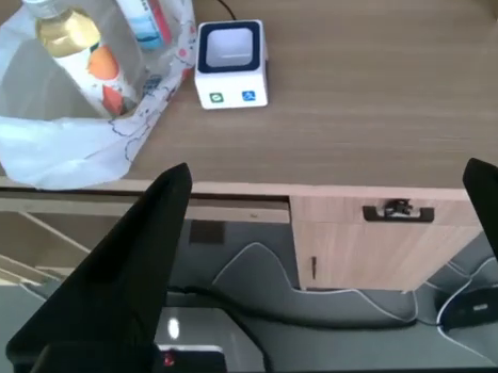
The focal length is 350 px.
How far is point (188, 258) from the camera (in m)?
1.193
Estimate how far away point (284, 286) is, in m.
1.120
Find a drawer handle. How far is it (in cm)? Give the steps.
Pixel: (400, 212)
Edges: (363, 211), (433, 211)
Size in the image = 433 - 363 = 70 px
Physical size ≈ 10.0 cm
Distance = focal length × physical size / size in the image = 350 × 10.0 / 70 = 50.0 cm
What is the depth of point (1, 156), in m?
0.378
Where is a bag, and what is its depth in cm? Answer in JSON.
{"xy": [66, 149], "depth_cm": 40.3}
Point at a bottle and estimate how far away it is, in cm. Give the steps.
Pixel: (68, 33)
Edges: (62, 66), (101, 36)
Size in the image = √((101 - 62)² + (66 - 36)²) = 49 px
Physical size ≈ 5.7 cm
Distance = focal length × physical size / size in the image = 350 × 5.7 / 49 = 40.7 cm
